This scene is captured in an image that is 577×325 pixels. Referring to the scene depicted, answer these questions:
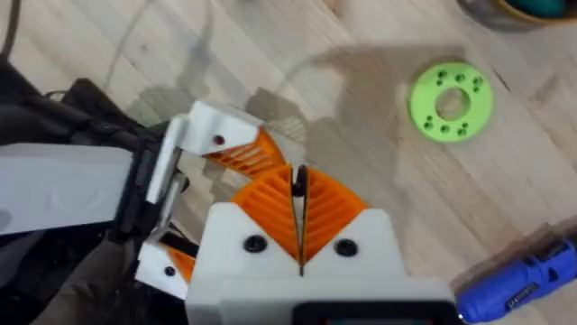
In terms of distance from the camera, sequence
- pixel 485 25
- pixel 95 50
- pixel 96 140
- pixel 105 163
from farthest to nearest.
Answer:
pixel 95 50, pixel 485 25, pixel 96 140, pixel 105 163

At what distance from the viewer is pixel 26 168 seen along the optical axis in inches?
7.66

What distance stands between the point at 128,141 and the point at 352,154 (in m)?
0.259

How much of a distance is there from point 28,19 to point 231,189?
0.344 metres

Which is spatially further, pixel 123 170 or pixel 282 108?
pixel 282 108

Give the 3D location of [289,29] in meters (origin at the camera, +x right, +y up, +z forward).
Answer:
(-0.003, 0.151, 0.390)

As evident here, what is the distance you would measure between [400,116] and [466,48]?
0.102 metres

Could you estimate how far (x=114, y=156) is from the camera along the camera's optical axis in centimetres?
24.2

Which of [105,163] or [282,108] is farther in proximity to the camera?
[282,108]

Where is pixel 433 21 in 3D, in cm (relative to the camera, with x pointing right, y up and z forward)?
(15.7, 15.1, 36.8)

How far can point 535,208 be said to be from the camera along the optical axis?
0.406 metres

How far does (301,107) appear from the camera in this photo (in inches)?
16.25

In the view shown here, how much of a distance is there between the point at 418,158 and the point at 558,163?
0.522ft

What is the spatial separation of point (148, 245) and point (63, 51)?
12.58 inches

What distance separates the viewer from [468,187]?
1.348ft

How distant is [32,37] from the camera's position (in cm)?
43.6

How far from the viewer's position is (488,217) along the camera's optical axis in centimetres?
41.7

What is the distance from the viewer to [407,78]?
38.7cm

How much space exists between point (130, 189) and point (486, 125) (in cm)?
38.3

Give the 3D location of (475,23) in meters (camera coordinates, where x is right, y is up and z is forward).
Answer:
(0.201, 0.147, 0.363)

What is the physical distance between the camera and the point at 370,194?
0.430 m

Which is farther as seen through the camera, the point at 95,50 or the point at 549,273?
the point at 95,50

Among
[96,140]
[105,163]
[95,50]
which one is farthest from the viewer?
[95,50]
